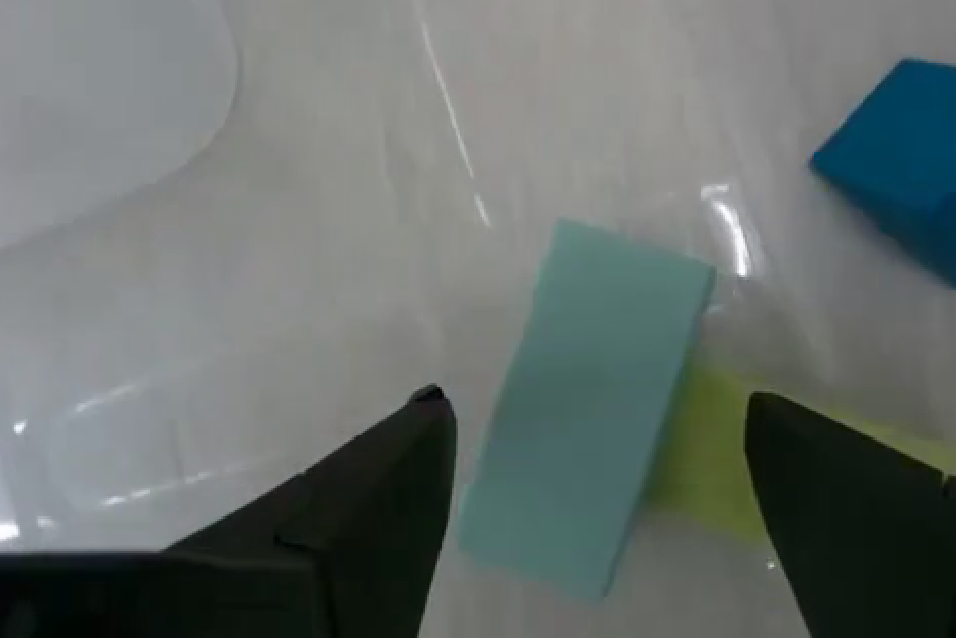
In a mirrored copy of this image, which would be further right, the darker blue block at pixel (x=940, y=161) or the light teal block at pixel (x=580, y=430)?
The light teal block.
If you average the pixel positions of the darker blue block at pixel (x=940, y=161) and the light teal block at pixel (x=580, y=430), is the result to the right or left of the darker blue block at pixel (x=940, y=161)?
Left.
